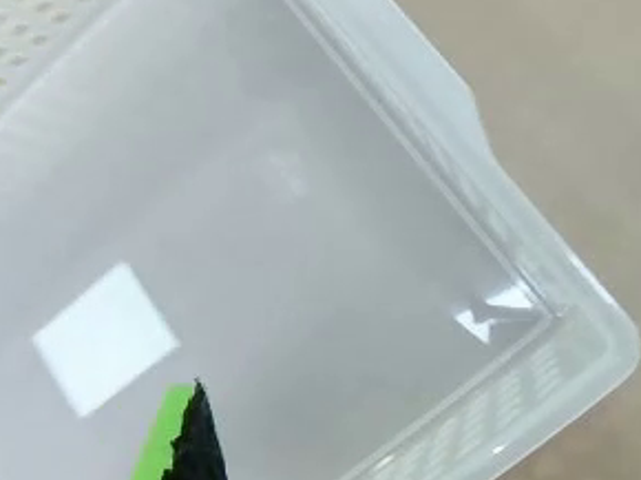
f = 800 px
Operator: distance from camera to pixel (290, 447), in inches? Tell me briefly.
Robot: Measured from the camera, pixel (290, 447) is 10.3 in away.
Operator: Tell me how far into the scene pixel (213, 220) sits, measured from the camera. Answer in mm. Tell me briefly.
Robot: Along the camera's viewing axis, pixel (213, 220) is 271 mm out.
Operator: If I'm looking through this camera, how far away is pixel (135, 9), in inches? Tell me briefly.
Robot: Pixel (135, 9) appears at a camera distance of 11.0 in.
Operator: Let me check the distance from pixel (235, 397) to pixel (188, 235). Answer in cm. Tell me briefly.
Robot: Between pixel (235, 397) and pixel (188, 235), the distance is 5.7 cm.
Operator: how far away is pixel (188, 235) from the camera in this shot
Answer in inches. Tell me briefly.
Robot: Pixel (188, 235) sits 10.7 in from the camera.
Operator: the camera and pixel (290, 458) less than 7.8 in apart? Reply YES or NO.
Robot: NO.
